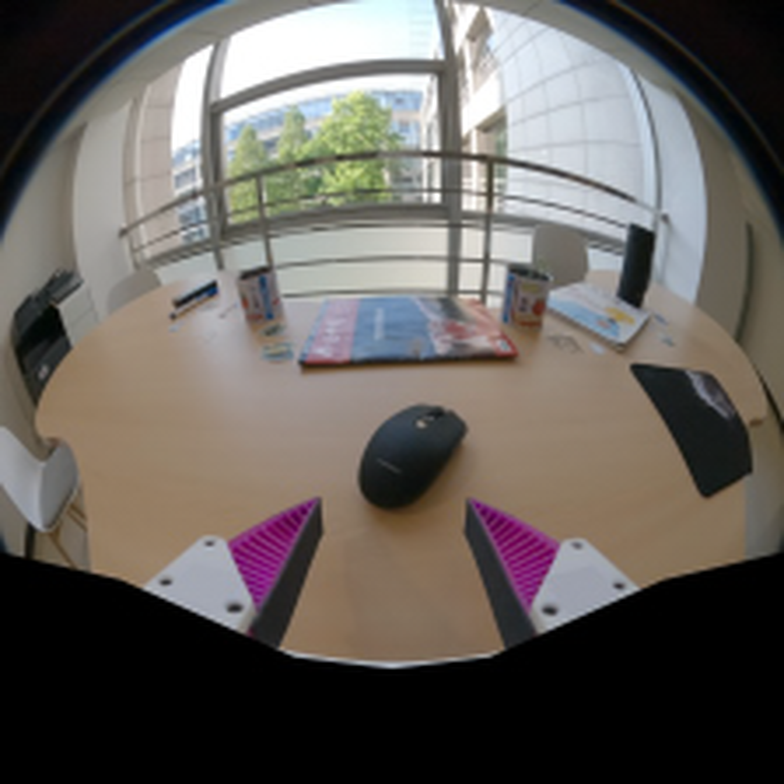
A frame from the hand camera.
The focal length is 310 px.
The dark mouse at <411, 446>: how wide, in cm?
5.6 cm
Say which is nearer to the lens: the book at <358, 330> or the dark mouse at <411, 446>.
the dark mouse
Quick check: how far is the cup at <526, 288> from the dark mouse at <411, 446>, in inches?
12.2 in
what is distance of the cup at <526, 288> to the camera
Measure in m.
0.393 m
